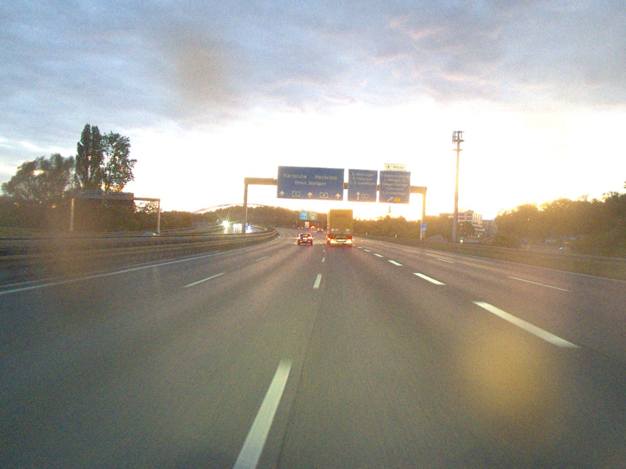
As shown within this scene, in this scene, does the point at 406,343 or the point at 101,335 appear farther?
the point at 101,335

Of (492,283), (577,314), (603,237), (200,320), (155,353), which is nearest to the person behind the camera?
(155,353)

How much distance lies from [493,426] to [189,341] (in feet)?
17.2

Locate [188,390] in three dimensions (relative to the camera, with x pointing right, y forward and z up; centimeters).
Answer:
(-122, 661, -146)

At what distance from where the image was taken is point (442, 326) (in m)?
11.2

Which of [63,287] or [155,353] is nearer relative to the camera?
[155,353]

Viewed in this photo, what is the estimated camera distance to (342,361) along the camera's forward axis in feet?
26.5

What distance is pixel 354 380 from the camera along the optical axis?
23.2ft

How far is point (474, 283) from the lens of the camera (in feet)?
69.8

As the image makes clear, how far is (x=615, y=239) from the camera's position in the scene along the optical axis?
120 feet

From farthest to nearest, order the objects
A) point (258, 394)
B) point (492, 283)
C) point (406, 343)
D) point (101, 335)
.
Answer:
1. point (492, 283)
2. point (101, 335)
3. point (406, 343)
4. point (258, 394)

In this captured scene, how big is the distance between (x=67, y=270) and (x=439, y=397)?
21.2 meters

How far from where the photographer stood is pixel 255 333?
1031 cm

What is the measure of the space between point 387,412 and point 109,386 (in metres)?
2.84

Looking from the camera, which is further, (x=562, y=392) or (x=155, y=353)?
(x=155, y=353)

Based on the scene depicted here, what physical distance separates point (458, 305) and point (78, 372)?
9228mm

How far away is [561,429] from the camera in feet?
17.6

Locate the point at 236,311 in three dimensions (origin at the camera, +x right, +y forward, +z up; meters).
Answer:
(-1.51, 13.32, -1.45)

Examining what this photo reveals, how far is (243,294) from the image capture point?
16.7m

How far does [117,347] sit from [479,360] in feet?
15.5

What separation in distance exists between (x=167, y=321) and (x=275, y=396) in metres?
5.79

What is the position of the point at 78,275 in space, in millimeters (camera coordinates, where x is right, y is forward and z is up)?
(-8097, 23425, -1336)

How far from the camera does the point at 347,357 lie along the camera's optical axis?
832 cm
